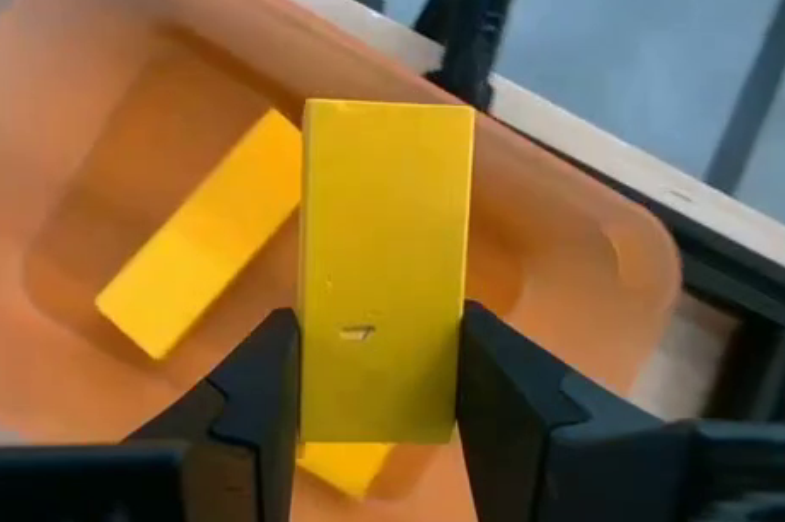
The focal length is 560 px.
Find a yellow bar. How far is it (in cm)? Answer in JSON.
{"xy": [386, 149], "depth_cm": 9.1}
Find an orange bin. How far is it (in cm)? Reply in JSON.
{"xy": [147, 48], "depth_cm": 20.4}
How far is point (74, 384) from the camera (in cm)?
20.0
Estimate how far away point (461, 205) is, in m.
0.092
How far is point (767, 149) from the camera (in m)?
1.165
